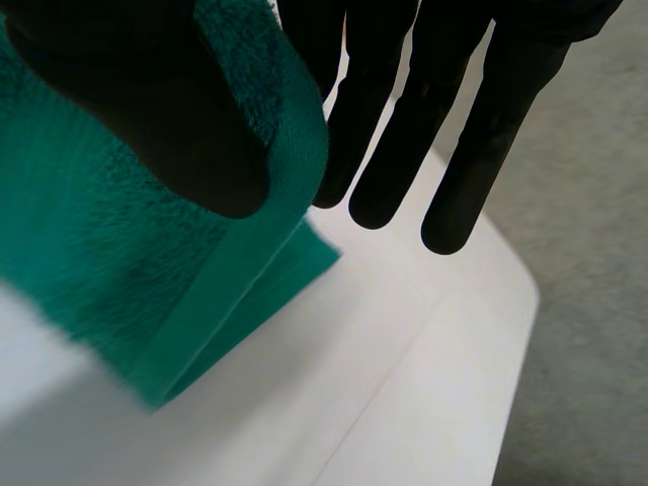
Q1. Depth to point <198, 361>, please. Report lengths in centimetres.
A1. 23.3 cm.

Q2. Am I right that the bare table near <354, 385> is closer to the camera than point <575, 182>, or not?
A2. Yes.

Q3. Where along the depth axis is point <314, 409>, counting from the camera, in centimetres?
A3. 26.2 cm.

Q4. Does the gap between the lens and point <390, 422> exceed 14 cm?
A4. Yes.

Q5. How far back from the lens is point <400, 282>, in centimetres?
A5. 39.1 cm.

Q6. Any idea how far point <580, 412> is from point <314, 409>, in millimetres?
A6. 629 mm.

